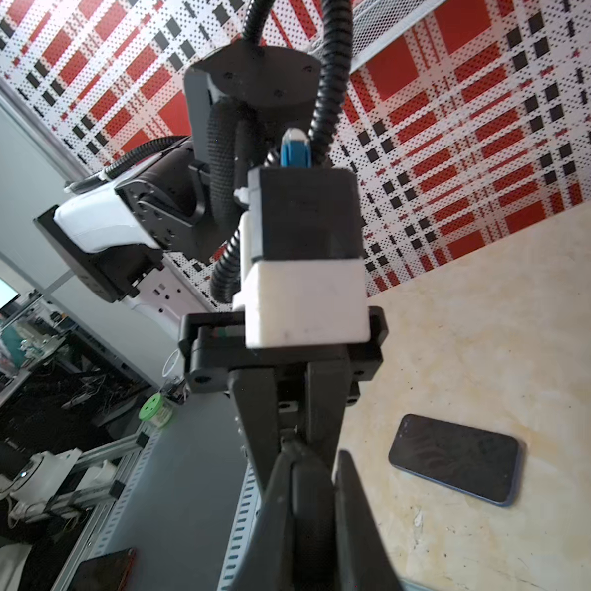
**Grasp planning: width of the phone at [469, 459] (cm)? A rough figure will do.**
7 centimeters

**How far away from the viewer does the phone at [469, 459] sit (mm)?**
382 millimeters

